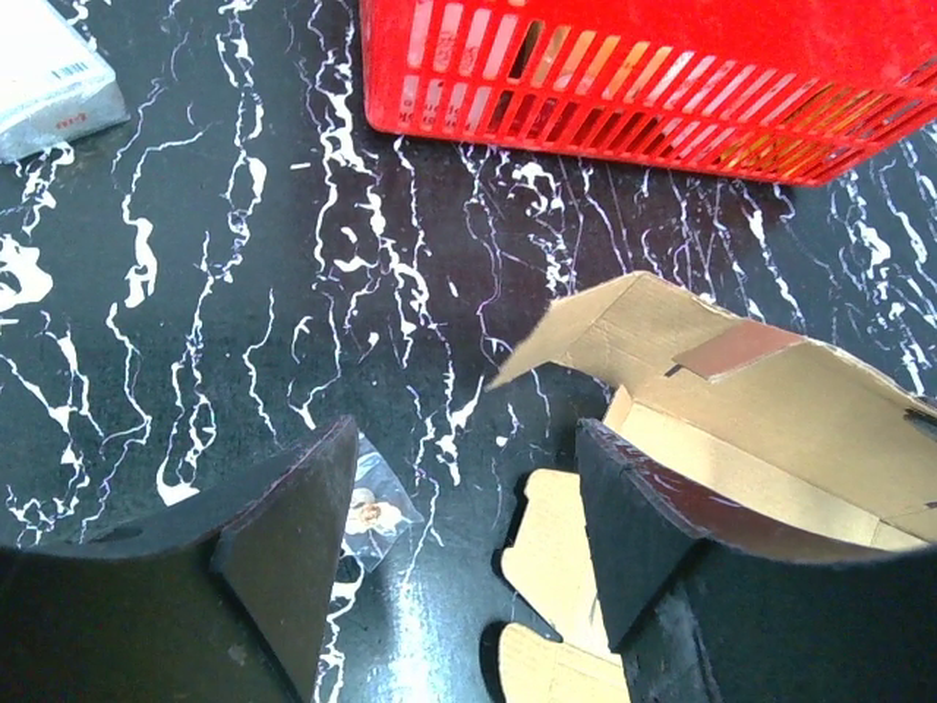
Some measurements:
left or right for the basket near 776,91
In this image, the basket sits on the gripper's right.
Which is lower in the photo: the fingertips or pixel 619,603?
In the photo, pixel 619,603 appears lower than the fingertips.
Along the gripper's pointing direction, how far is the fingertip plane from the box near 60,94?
Counting only the direction the gripper points, the box near 60,94 is ahead of the jaw tips by 20.5 cm.
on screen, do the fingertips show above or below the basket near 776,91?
In the camera image, the fingertips are below the basket near 776,91.
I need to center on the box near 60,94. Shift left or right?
With the gripper as reference, the box near 60,94 sits to the left.
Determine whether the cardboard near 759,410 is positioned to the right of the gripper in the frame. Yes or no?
Yes
